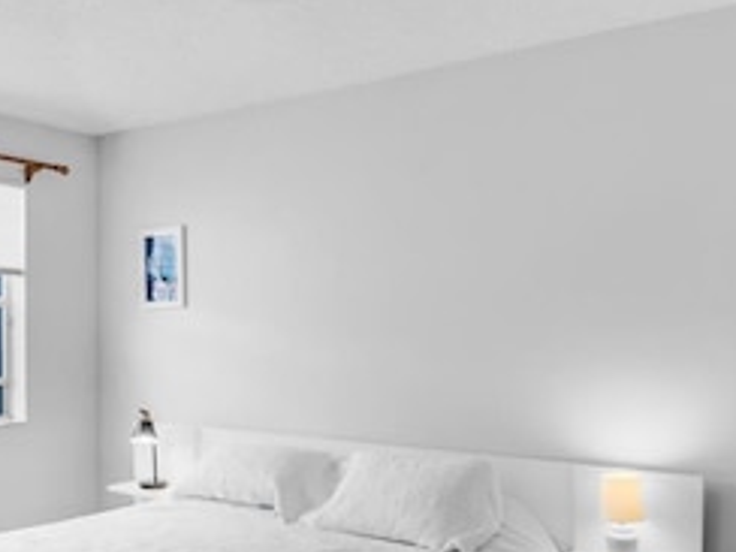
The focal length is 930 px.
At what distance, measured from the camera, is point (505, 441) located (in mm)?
3935

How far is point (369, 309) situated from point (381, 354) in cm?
22

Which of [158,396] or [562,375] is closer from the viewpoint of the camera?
[562,375]

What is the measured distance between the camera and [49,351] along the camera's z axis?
496 centimetres

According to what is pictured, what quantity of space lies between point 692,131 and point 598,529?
5.03 feet

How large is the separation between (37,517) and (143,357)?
1.04 meters

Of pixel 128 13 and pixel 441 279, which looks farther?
pixel 441 279

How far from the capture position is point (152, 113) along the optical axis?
4.81 m

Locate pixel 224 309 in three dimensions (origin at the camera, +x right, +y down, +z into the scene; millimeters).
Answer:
(-764, 175, 4788)

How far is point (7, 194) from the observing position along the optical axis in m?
4.78

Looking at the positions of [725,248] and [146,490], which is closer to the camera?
[725,248]

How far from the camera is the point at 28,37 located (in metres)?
3.53

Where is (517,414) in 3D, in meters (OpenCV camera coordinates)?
(0.60, 0.58, 3.91)

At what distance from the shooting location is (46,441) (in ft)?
16.1

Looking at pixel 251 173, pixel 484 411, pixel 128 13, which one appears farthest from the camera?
pixel 251 173

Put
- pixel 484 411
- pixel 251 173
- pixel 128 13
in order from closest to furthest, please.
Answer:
pixel 128 13
pixel 484 411
pixel 251 173

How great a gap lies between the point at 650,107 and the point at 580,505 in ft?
5.07

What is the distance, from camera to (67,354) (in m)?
5.08

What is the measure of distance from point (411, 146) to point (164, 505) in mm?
1963

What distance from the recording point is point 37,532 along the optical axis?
11.3ft

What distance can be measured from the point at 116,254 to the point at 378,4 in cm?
254

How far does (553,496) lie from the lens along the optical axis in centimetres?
372

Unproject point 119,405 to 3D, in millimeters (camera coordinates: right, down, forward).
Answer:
(-1440, 746, 5178)
